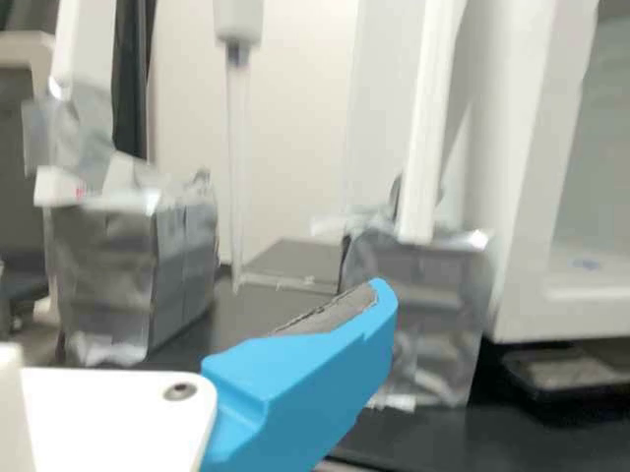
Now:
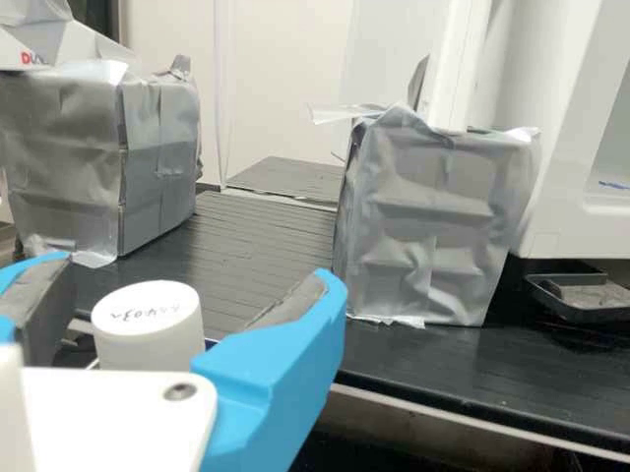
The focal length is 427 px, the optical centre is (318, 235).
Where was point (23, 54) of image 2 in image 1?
[77, 190]
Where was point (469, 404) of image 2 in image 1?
out of view
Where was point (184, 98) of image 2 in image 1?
[204, 209]
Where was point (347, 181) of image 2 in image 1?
[342, 276]
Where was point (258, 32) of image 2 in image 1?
[269, 126]
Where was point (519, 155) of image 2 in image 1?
[477, 259]
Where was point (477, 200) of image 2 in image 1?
[449, 293]
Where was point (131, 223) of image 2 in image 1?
[159, 320]
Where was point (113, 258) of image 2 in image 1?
[144, 349]
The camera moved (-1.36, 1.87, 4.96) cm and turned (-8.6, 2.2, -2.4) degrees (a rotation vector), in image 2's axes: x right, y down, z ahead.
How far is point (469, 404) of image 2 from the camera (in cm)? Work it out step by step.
In image 1: out of view, so can't triangulate
Estimated depth ≈ 19.5 cm
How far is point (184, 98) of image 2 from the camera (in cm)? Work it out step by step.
In image 1: (204, 209)
Lens distortion: small
With the camera's turn undone = (204, 209) rotated by (8.6, -2.2, 2.4) degrees = (186, 138)
Disparity in y = 138 - 98 = 40 px
Pixels from centre = 138 - 235 = -97 px
Depth = (focal length × move down - pixels from centre × move ahead) / disparity = (427 × 1.87 - (-97) × 4.96) / 40 = (798.49 - (-481.12)) / 40 = 1279.61 / 40 = 32.0 cm
